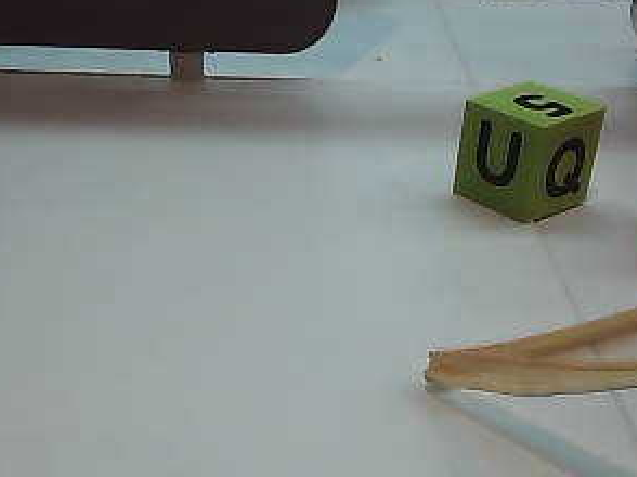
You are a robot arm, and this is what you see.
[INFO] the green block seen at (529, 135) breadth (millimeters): 69
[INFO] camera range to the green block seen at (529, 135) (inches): 19.2
